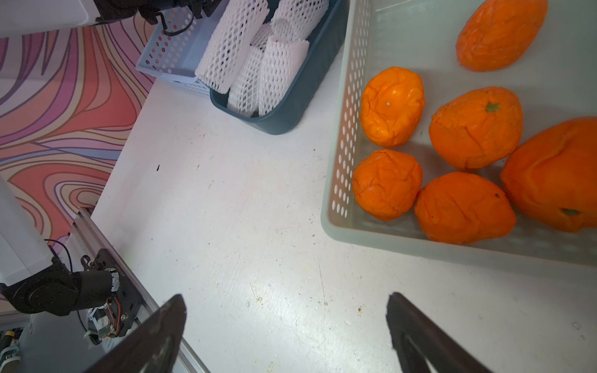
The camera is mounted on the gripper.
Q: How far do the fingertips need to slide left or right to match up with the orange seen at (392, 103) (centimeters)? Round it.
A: Probably 11 centimeters right.
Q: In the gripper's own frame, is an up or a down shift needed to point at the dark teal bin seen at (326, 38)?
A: In the tool frame, the vertical direction toward the dark teal bin seen at (326, 38) is up.
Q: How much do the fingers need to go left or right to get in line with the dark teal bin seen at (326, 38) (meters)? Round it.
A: Maybe 0.05 meters right.
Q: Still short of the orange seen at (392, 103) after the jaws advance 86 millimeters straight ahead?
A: yes
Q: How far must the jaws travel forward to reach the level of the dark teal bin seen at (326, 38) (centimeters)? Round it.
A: The dark teal bin seen at (326, 38) is 28 centimeters ahead.
